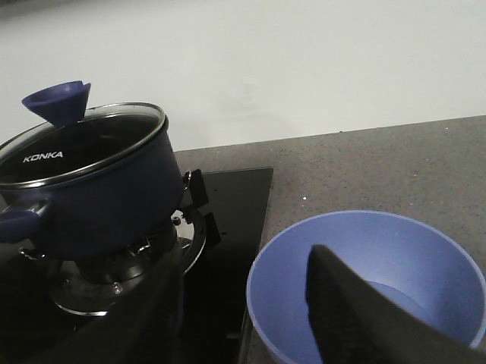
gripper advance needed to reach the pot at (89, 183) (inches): 7
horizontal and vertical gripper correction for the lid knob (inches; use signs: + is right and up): (-6, 0)
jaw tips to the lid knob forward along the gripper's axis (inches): 10
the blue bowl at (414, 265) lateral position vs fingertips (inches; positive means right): 5
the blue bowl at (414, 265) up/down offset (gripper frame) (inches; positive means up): -4
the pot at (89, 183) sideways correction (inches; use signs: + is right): -5
